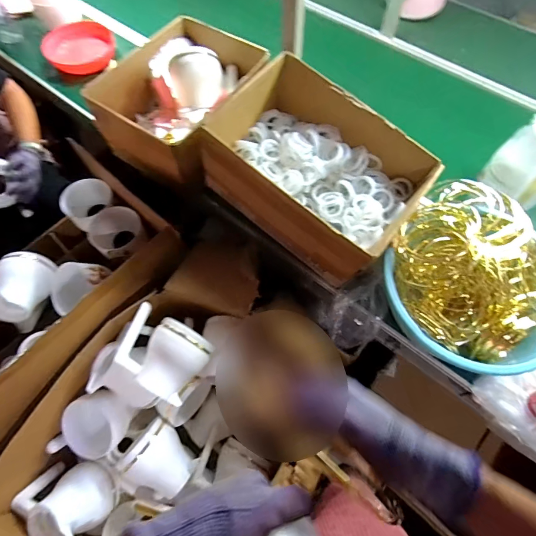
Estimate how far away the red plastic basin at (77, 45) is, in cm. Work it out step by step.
Edges: (40, 48), (115, 48)
True size: about 26.5 cm
Apparent size = 115 - 40 = 75 px
Focal length: about 350 px
Depth = focal length * true size / apparent size = 350 * 26.5 / 75 = 123.7 cm
